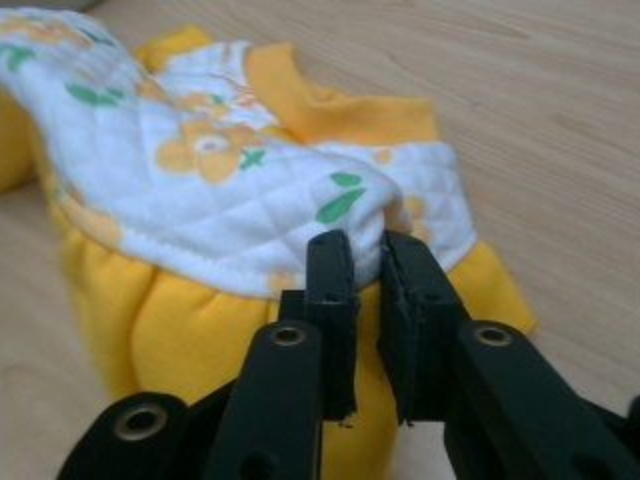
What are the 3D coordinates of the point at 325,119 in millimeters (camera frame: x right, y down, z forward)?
(2, -48, 173)

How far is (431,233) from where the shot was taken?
0.485 ft

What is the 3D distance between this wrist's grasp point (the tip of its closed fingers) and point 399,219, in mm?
27

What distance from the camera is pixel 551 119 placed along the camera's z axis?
198 mm

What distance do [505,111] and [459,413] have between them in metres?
0.172

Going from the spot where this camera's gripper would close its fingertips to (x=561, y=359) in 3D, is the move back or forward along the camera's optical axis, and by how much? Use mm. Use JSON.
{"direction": "forward", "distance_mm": 29}

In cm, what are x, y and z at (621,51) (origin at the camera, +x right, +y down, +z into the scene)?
(15.3, -9.6, 21.8)

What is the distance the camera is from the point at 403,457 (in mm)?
131

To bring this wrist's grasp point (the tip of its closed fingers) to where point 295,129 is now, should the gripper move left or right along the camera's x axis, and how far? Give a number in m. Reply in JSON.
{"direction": "left", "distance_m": 0.021}

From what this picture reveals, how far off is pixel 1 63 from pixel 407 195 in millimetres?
138

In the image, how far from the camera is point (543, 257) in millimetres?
162

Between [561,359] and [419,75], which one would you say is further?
[419,75]

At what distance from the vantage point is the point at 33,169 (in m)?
0.206

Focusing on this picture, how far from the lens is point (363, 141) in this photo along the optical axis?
0.167 meters

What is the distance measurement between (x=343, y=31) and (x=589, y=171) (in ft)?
0.508

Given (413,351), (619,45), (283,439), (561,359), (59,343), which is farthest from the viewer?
(619,45)

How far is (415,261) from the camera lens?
9.2 cm

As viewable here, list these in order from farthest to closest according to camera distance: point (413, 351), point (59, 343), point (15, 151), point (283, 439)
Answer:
point (15, 151) → point (59, 343) → point (413, 351) → point (283, 439)

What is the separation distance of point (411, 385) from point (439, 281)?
2.0 centimetres

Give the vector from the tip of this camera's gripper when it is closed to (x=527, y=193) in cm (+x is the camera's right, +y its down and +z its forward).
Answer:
(7.5, -2.8, 6.6)

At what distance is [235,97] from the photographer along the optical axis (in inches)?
7.90

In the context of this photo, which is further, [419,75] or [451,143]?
[419,75]

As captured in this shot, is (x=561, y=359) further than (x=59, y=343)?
No

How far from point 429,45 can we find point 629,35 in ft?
0.337

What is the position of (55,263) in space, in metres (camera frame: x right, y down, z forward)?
(-0.113, 0.010, 0.185)

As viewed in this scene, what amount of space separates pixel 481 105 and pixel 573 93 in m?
0.044

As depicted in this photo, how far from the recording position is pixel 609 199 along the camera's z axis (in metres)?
0.172
